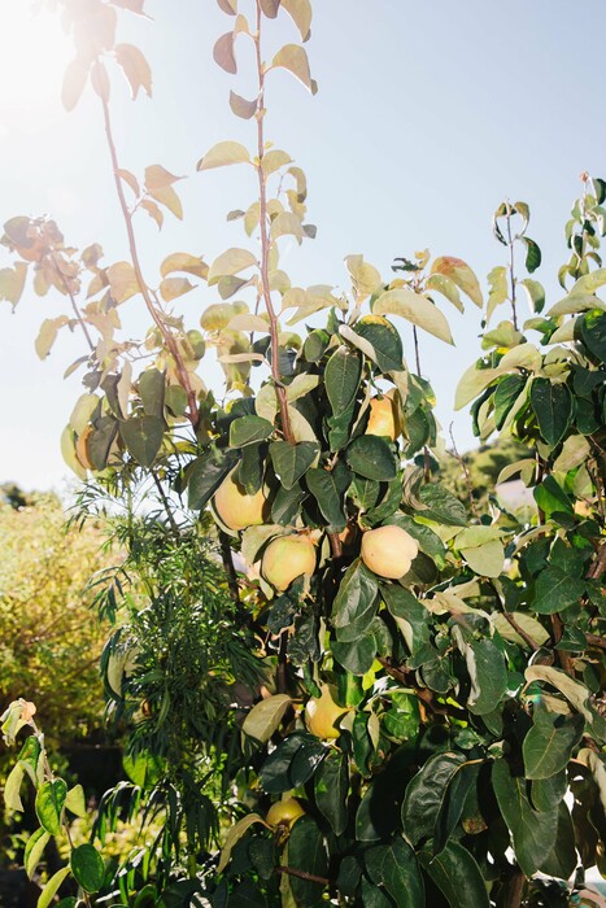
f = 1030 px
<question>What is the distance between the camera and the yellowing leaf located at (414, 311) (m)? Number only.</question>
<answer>1.26</answer>
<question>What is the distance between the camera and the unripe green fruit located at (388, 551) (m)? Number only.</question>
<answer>1.22</answer>
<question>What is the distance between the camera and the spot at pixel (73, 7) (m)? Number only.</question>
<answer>1.15</answer>
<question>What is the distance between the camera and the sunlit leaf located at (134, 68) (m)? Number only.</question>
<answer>1.22</answer>
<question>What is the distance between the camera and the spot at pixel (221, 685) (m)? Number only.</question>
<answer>1.51</answer>
